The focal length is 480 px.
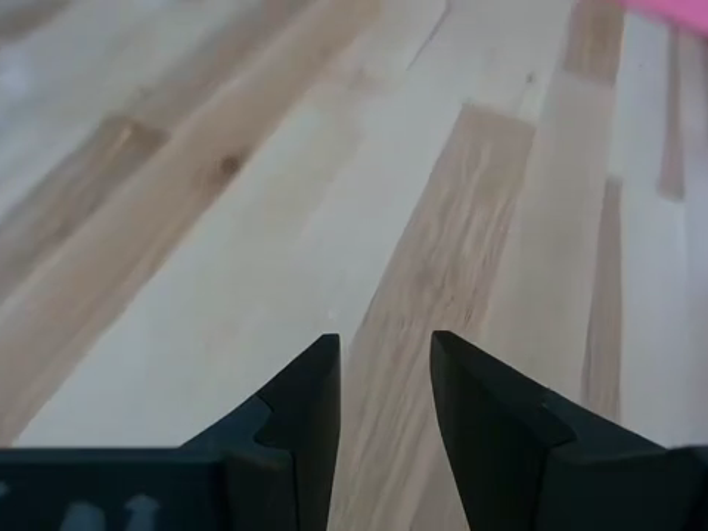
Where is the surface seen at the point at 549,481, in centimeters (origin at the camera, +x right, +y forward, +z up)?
(2.3, 5.7, -2.6)

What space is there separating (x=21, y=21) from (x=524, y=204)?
32.8 centimetres

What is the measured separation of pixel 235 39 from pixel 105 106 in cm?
10.0

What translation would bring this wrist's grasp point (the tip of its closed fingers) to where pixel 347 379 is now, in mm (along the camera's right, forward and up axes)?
(-9, 75, -24)

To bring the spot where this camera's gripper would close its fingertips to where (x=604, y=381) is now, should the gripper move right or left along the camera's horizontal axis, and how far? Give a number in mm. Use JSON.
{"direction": "right", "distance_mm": 96}

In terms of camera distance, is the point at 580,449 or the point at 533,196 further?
the point at 533,196

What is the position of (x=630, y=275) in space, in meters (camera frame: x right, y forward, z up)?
(0.133, 0.234, -0.005)

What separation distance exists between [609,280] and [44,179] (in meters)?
0.274

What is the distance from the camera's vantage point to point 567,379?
0.645 feet

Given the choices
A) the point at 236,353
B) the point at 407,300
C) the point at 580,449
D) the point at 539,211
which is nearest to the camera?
the point at 580,449

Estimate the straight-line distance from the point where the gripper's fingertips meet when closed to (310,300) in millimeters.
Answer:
97

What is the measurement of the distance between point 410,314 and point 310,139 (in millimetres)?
117

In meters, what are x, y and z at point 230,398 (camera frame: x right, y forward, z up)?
(-0.046, 0.175, -0.049)

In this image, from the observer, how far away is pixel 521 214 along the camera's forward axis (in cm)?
24.8

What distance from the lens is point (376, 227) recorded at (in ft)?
0.759

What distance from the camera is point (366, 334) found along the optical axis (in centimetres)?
19.8

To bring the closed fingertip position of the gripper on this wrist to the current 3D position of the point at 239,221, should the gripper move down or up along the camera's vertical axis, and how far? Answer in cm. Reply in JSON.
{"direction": "up", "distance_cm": 4.1}

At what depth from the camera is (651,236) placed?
0.250 metres

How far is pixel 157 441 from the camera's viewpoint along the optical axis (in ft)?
0.535

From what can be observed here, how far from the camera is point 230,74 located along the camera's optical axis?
28.9cm

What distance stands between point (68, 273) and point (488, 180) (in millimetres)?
209

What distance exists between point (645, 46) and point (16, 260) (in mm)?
443

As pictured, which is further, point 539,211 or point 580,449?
point 539,211

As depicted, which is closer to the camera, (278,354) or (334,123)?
(278,354)

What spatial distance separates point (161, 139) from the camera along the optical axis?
0.249 m

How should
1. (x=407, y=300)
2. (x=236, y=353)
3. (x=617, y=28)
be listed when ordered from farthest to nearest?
1. (x=617, y=28)
2. (x=407, y=300)
3. (x=236, y=353)

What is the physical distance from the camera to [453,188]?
254mm
